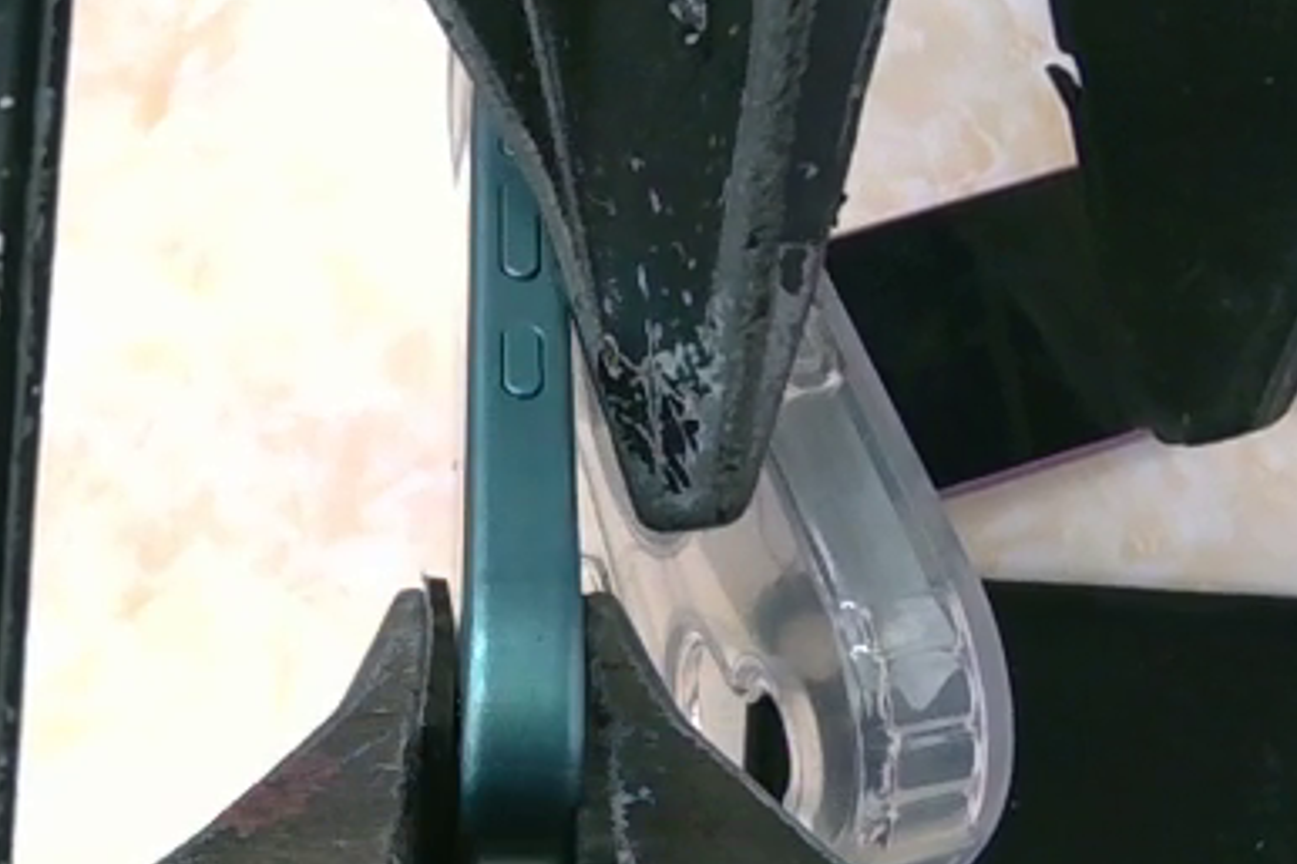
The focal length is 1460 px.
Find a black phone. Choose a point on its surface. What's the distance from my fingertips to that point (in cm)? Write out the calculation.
Where the fingertips would meet: at (527, 628), depth ≈ 14.9 cm
Black phone: at (966, 284), depth ≈ 35.9 cm
Ahead = object depth - fingertip depth = 35.9 - 14.9 = 21.0 cm
Right of the fingertips ≈ 10.3 cm
Down from the fingertips ≈ -5.6 cm
Total distance = sqrt(ahead^2 + right^2 + down^2) = sqrt(21.0^2 + 10.3^2 + (-5.6)^2) = 24.1 cm
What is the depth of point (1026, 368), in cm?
35.1
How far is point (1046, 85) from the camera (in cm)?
38.3
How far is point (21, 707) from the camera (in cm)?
35.9
